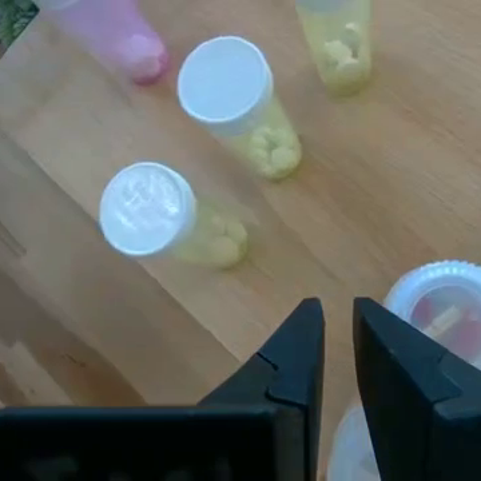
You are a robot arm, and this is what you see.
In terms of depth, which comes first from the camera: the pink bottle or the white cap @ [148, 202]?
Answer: That would be the white cap.
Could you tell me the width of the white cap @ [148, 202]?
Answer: About 0.027 m across.
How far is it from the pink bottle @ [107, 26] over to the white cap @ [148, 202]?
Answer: Just about 0.087 m.
